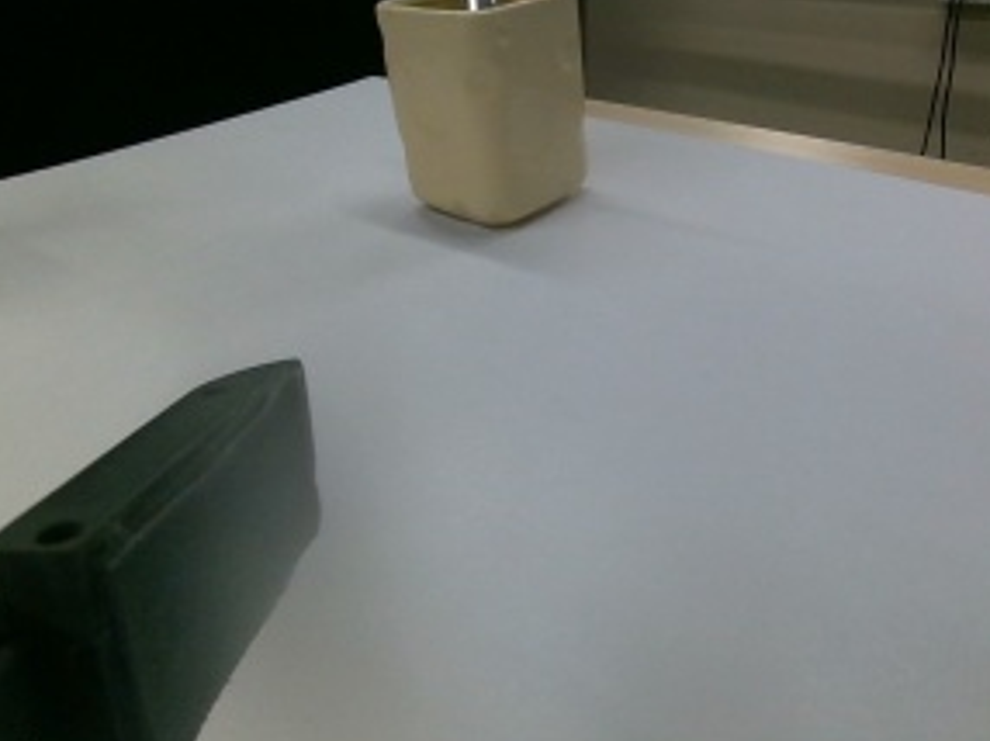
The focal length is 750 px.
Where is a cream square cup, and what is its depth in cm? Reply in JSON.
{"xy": [482, 67], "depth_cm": 34.7}
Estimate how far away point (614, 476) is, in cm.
23.5
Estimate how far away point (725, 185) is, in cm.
43.1
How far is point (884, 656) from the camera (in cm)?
17.8
